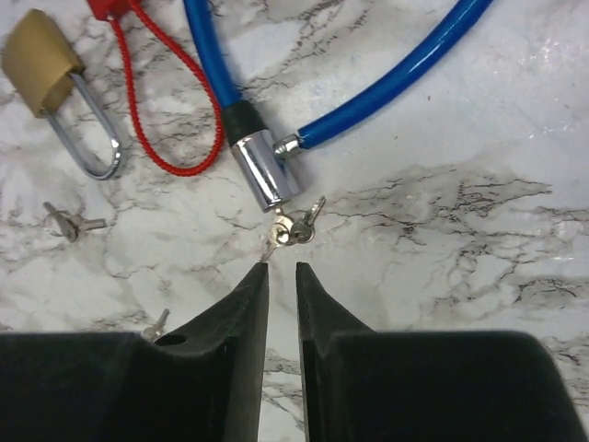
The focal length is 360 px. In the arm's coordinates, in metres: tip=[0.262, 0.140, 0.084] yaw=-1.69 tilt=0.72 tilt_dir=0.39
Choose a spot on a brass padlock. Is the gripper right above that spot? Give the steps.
Brass padlock: pixel (41, 64)
Where the gripper would land: (333, 228)
Offset right in the image: about -0.198 m
Offset up in the image: about 0.100 m
Image right, in the arm's axes = (cos(yaw), sin(yaw)) = (cos(-1.69), sin(-1.69)) = (-0.119, -0.993)
Image up, in the arm's axes = (-sin(yaw), cos(yaw)) = (0.993, -0.119)
Move = offset right * image right + offset up * image up = -0.198 * (-0.119, -0.993) + 0.100 * (0.993, -0.119) = (0.123, 0.185) m
Target = tip + move = (0.262, 0.140) + (0.123, 0.185) = (0.385, 0.325) m
Distance to move = sqrt(0.123^2 + 0.185^2) = 0.222 m
Lined up (within 0.02 m)? 0.222 >= 0.02, so no
